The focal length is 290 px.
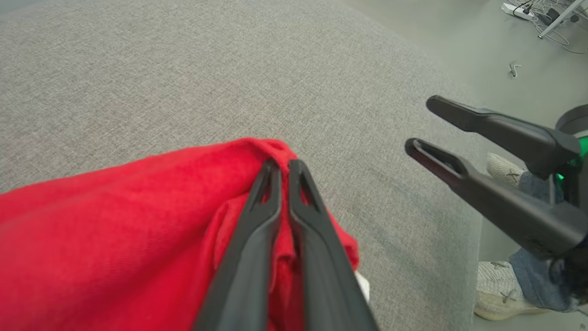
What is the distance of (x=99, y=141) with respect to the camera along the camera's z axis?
154 millimetres

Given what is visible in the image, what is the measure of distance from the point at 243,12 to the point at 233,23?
0.03 metres

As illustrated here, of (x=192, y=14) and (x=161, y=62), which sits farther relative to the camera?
(x=192, y=14)

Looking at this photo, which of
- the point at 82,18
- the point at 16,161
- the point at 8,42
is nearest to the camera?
the point at 16,161

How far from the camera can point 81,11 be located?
0.21m

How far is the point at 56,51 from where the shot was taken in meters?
0.18

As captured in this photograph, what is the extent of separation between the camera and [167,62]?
0.21 metres

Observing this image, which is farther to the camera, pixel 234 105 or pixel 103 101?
pixel 234 105

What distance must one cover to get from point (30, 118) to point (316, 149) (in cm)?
17.7

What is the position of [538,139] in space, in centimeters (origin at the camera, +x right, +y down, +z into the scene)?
(14.2, -1.5, 17.3)

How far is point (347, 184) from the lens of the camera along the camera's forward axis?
8.29 inches

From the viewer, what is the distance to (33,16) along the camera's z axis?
0.19 meters

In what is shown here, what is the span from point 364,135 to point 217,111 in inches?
4.82

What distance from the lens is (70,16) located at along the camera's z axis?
19.9cm

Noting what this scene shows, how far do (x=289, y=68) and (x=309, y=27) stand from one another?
9.1cm

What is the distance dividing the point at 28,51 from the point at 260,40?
7.02 inches

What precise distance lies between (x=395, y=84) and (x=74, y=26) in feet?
0.96

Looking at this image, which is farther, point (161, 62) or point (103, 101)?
point (161, 62)

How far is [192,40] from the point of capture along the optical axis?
0.759 ft

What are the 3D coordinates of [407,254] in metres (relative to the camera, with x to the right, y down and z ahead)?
(0.076, 0.060, 0.201)

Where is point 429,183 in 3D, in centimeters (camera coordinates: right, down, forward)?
(11.1, 1.5, 24.6)

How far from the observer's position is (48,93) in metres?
0.16

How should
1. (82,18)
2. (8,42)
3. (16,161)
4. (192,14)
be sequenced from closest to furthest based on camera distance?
1. (16,161)
2. (8,42)
3. (82,18)
4. (192,14)
